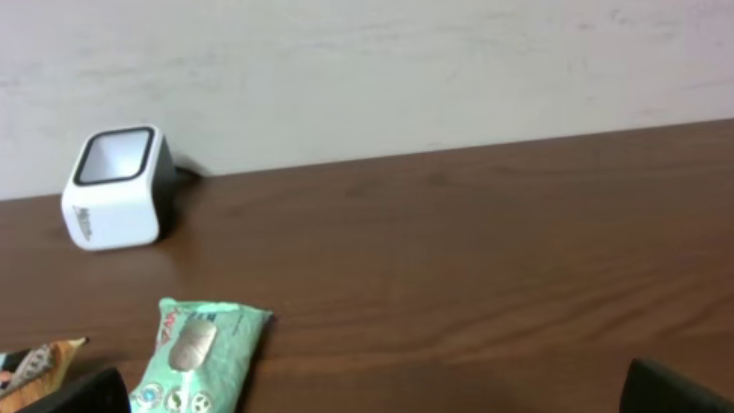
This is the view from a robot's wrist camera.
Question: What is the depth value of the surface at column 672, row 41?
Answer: 22.0 in

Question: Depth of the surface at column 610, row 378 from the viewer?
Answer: 11.4 in

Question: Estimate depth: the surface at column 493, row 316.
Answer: 13.6 in

